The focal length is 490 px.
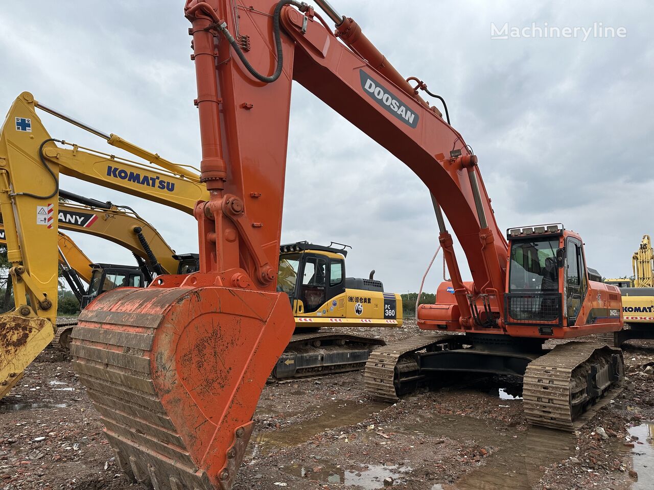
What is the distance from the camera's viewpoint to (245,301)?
3303 mm

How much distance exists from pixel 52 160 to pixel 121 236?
3.95 metres

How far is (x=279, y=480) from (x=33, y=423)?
138 inches

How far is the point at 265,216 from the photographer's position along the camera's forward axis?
12.9ft

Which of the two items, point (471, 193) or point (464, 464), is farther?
point (471, 193)

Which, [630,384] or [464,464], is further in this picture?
[630,384]

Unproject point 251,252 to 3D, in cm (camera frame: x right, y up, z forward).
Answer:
(-58, -6, 376)

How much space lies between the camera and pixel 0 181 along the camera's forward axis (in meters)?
7.44

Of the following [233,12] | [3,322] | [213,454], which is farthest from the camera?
[3,322]

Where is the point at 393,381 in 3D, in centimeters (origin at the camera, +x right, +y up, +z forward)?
(97, -199, 716)

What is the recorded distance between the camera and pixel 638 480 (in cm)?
440

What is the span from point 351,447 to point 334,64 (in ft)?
12.9

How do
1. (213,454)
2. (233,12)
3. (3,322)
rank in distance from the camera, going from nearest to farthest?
1. (213,454)
2. (233,12)
3. (3,322)

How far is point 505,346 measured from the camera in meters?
7.55

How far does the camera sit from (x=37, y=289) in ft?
23.8

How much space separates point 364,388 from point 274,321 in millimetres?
5344

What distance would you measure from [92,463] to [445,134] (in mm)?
5461

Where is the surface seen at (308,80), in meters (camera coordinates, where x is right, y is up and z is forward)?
(-0.19, 1.68, 4.98)

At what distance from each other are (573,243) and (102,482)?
21.7 ft

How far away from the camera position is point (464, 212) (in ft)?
22.4

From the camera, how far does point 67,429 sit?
5.52 m

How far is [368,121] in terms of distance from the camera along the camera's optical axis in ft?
18.2

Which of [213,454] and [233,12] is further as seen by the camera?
[233,12]
